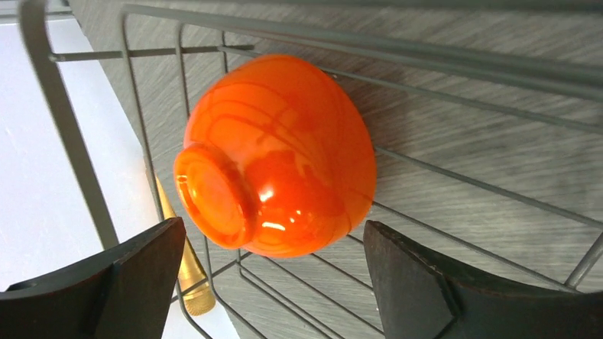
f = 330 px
Q1. Could you tell me how far to the left or right the orange bowl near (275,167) is from the fingers in centimetres? Reply in plain English.
A1. For the orange bowl: 0.2 centimeters right.

Q2. The dish rack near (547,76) — how far ahead of the fingertips along the approach axis in centimetres? Reply in plain English.
A2. Approx. 2.2 centimeters.

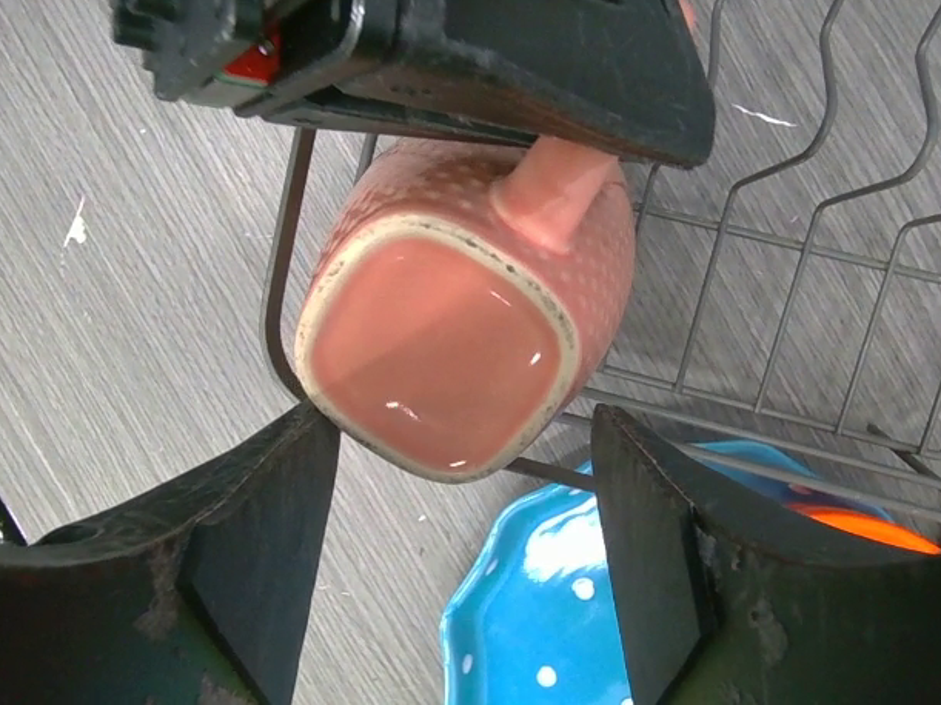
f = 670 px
Q3. Could you tell me how far to the left or right the dish rack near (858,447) is from the fingers in centimetres? Reply in plain English.
A3. For the dish rack: 15.7 centimeters right.

Q4. The dish rack — how far ahead of the fingertips along the approach axis in centimetres? Reply in plain English.
A4. Approx. 5.4 centimeters.

